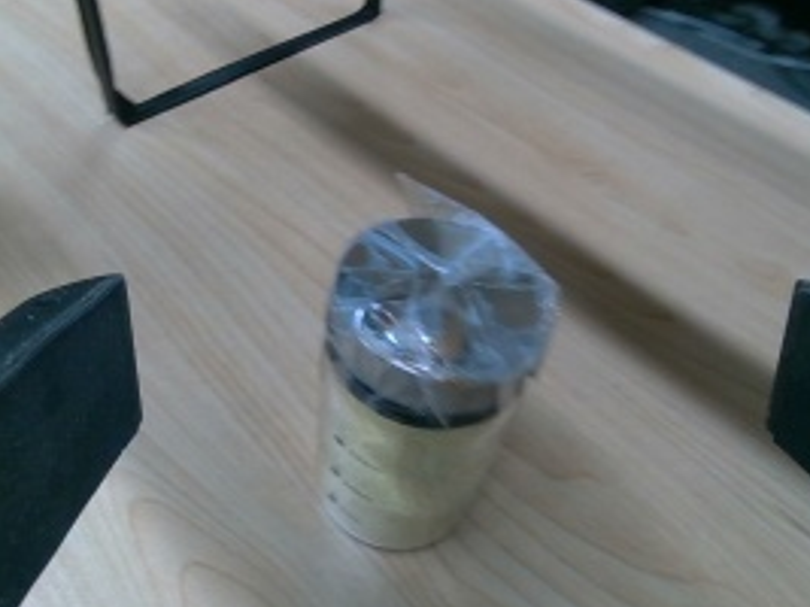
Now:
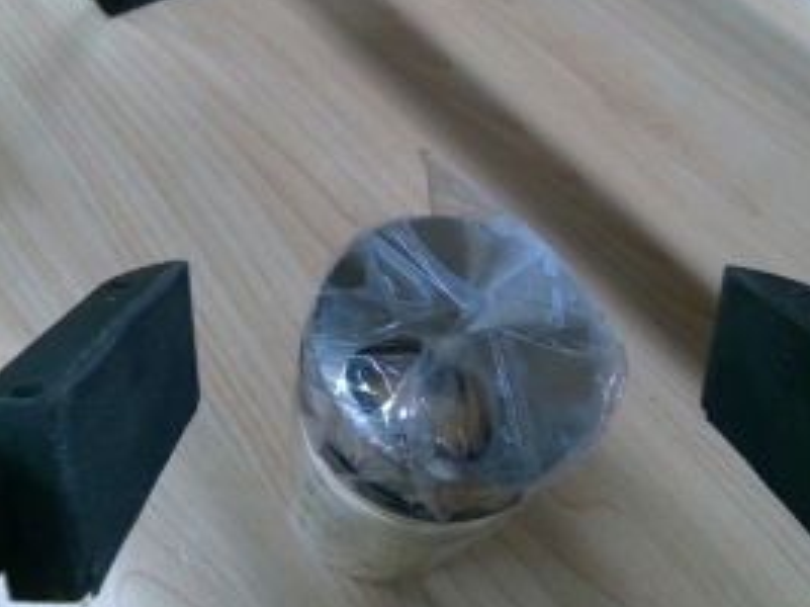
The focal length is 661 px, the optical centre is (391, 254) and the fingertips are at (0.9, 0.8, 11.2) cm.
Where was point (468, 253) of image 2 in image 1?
[441, 239]
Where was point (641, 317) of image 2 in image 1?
[595, 322]
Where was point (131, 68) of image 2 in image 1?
[148, 165]
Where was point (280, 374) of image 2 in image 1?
[299, 395]
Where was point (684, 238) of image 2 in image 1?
[625, 258]
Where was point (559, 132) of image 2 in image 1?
[511, 185]
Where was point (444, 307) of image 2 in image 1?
[426, 272]
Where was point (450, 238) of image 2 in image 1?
[427, 230]
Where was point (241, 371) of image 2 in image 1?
[265, 395]
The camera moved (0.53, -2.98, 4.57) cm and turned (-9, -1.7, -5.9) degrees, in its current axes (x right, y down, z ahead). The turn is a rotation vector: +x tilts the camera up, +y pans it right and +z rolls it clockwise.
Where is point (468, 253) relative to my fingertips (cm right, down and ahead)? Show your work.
In image 1: (441, 239)
Lens distortion: small
Corrected for the turn = (441, 239) rotated by (9, 1.7, 5.9) degrees = (468, 140)
Parallax in y = 140 - 253 = -113 px
Pixels from centre = 140 - 254 = -114 px
Depth = (focal length × move down - pixels from centre × move ahead) / parallax = (661 × (-2.98) - (-114) × 4.57) / (-113) = (-1969.78 - (-520.98)) / (-113) = -1448.8 / (-113) = 12.8 cm
Right of the camera = (x - centre x) × depth / focal length = (468 - 391) × 12.8 / 661 = 1.5 cm
Down from the camera = (y - centre y) × depth / focal length = (253 - 254) × 12.8 / 661 = 0.0 cm
Offset = (right, down, depth) - fingertips = (1.5, 0.0, 12.8) - (0.9, 0.8, 11.2) = (0.6, -0.8, 1.6) cm
Between the fingers? no
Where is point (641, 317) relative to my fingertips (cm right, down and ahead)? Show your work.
In image 1: (595, 322)
Lens distortion: small
Corrected for the turn = (595, 322) rotated by (9, 1.7, 5.9) degrees = (613, 240)
Parallax in y = 240 - 317 = -77 px
Pixels from centre = 240 - 254 = -14 px
Depth = (focal length × move down - pixels from centre × move ahead) / parallax = (661 × (-2.98) - (-14) × 4.57) / (-77) = (-1969.78 - (-63.98)) / (-77) = -1905.8 / (-77) = 24.8 cm
Right of the camera = (x - centre x) × depth / focal length = (641 - 391) × 24.8 / 661 = 9.4 cm
Down from the camera = (y - centre y) × depth / focal length = (317 - 254) × 24.8 / 661 = 2.4 cm
Offset = (right, down, depth) - fingertips = (9.4, 2.4, 24.8) - (0.9, 0.8, 11.2) = (8.5, 1.6, 13.6) cm
Between the fingers? no
